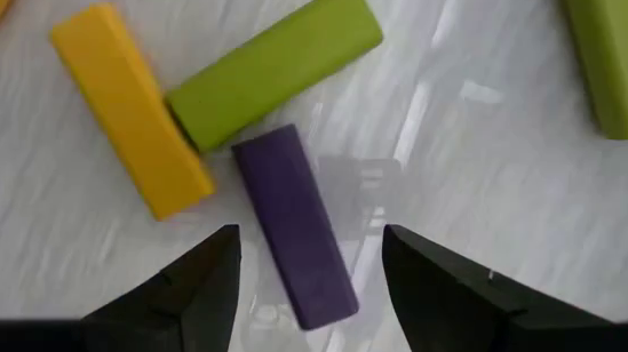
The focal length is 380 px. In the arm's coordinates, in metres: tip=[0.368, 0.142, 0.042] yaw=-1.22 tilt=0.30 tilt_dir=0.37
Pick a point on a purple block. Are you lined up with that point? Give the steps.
Purple block: at (295, 226)
Going straight down, the gripper lands at: (300, 229)
Offset right in the image ≈ -0.002 m
Offset up in the image ≈ 0.001 m
Image right, in the arm's axes = (cos(yaw), sin(yaw)) = (cos(-1.22), sin(-1.22)) = (0.344, -0.939)
Image up, in the arm's axes = (-sin(yaw), cos(yaw)) = (0.939, 0.344)
Move = offset right * image right + offset up * image up = -0.002 * (0.344, -0.939) + 0.001 * (0.939, 0.344) = (0.000, 0.002) m
Goal = tip + move = (0.368, 0.142) + (0.000, 0.002) = (0.368, 0.144) m
Length of the move = sqrt(0.000^2 + 0.002^2) = 0.002 m
Lined up (within 0.02 m)? 0.002 < 0.02, so yes
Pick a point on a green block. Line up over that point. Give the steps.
Green block: at (272, 60)
Going straight down, the gripper lands at: (300, 229)
Offset right in the image ≈ -0.012 m
Offset up in the image ≈ 0.059 m
Image right, in the arm's axes = (cos(yaw), sin(yaw)) = (cos(-1.22), sin(-1.22)) = (0.344, -0.939)
Image up, in the arm's axes = (-sin(yaw), cos(yaw)) = (0.939, 0.344)
Move = offset right * image right + offset up * image up = -0.012 * (0.344, -0.939) + 0.059 * (0.939, 0.344) = (0.051, 0.032) m
Goal = tip + move = (0.368, 0.142) + (0.051, 0.032) = (0.419, 0.174) m
Length of the move = sqrt(0.051^2 + 0.032^2) = 0.060 m
Lined up before moving (within 0.02 m)? 0.060 >= 0.02, so no
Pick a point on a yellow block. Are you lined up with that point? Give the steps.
Yellow block: at (129, 105)
Going straight down, the gripper lands at: (300, 229)
Offset right in the image ≈ -0.060 m
Offset up in the image ≈ 0.043 m
Image right, in the arm's axes = (cos(yaw), sin(yaw)) = (cos(-1.22), sin(-1.22)) = (0.344, -0.939)
Image up, in the arm's axes = (-sin(yaw), cos(yaw)) = (0.939, 0.344)
Move = offset right * image right + offset up * image up = -0.060 * (0.344, -0.939) + 0.043 * (0.939, 0.344) = (0.020, 0.071) m
Goal = tip + move = (0.368, 0.142) + (0.020, 0.071) = (0.388, 0.213) m
Length of the move = sqrt(0.020^2 + 0.071^2) = 0.074 m
Lined up (within 0.02 m)? 0.074 >= 0.02, so no
